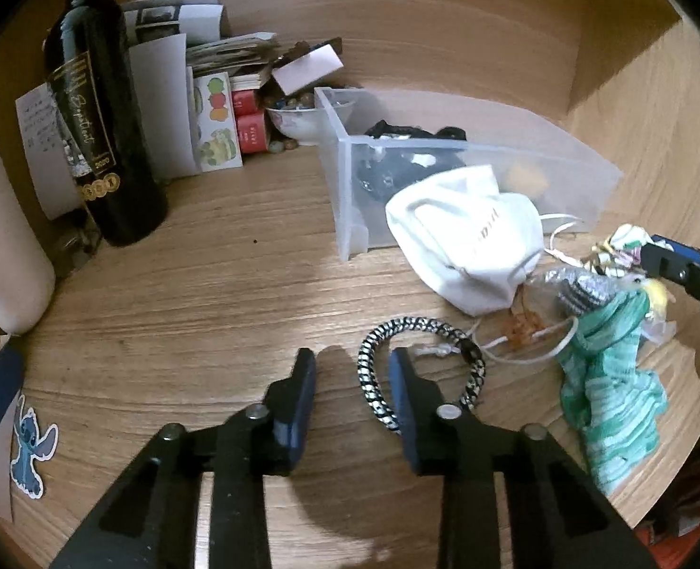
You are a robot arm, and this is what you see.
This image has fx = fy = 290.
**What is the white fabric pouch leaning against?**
The white pouch is leaning against the clear plastic bin.

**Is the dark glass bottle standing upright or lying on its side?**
Standing upright

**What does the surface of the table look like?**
Light brown wood grain

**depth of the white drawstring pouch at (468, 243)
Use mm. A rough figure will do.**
About 125 mm

